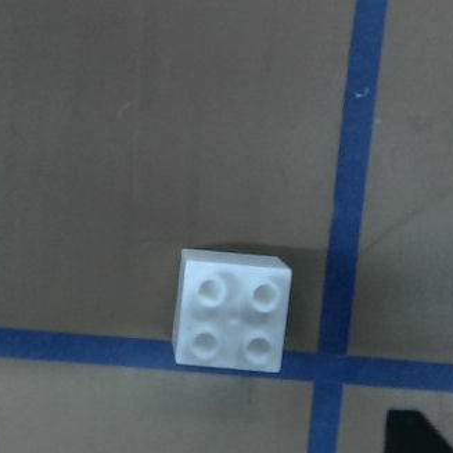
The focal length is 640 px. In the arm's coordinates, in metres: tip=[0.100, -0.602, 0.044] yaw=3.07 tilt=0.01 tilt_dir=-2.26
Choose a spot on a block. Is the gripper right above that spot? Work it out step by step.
Block: pixel (232, 305)
Going straight down, the gripper lands at: (182, 368)
Gap right in the image ≈ 0.016 m
Gap up in the image ≈ 0.020 m
Image right, in the arm's axes = (cos(yaw), sin(yaw)) = (cos(3.07), sin(3.07)) = (-0.997, 0.072)
Image up, in the arm's axes = (-sin(yaw), cos(yaw)) = (-0.072, -0.997)
Move = gap right · image right + gap up · image up = 0.016 · (-0.997, 0.072) + 0.020 · (-0.072, -0.997) = (-0.017, -0.019) m
Goal = tip + move = (0.100, -0.602) + (-0.017, -0.019) = (0.083, -0.621) m
Length of the move = √((-0.017)² + (-0.019)²) = 0.025 m
Lined up (within 0.02 m)? 0.025 ≥ 0.02, so no
